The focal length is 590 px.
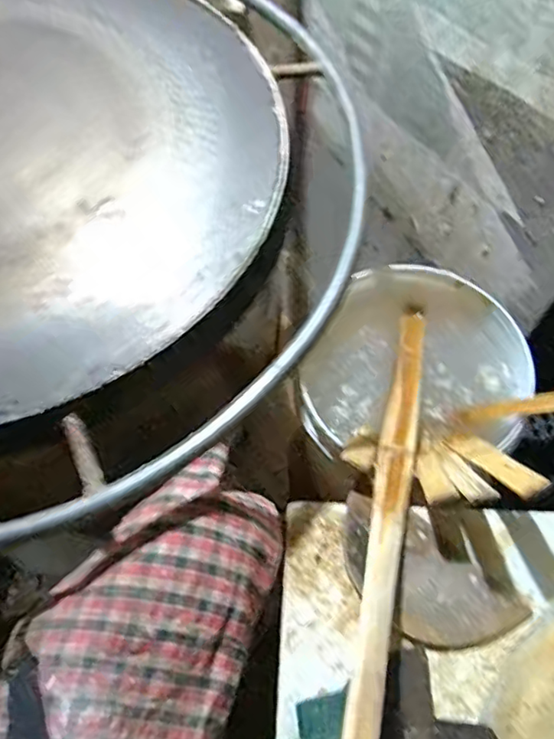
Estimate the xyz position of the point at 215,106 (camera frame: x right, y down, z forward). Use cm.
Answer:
(-6.3, -27.4, 65.8)

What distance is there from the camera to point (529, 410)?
650 millimetres

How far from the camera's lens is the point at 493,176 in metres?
0.803

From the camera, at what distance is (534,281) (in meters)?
0.790

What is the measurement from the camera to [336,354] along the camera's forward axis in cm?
77.1

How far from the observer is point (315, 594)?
57.5 cm

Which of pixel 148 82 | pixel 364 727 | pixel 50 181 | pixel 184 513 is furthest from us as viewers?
pixel 148 82

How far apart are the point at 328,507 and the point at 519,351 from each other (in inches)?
12.88

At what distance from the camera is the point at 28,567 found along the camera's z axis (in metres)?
0.655

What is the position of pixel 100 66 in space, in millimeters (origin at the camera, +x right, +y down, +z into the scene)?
(-185, -319, 674)

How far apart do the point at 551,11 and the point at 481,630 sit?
25.21 inches

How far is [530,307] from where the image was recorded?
798mm

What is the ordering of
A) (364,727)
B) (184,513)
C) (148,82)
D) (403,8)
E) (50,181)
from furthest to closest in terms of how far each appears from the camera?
1. (403,8)
2. (148,82)
3. (50,181)
4. (184,513)
5. (364,727)

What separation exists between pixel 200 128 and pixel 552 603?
605mm

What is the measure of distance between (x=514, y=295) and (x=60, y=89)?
0.607 meters

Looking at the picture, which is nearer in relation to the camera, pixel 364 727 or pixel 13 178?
pixel 364 727

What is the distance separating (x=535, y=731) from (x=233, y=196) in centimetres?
56.5

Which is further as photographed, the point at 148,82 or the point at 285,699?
the point at 148,82

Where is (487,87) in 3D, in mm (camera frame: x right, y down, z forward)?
(260, -344, 748)

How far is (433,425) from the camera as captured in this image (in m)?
0.721

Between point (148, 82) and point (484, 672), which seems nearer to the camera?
point (484, 672)

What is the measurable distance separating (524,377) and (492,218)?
0.242 m

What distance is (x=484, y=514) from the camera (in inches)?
23.76
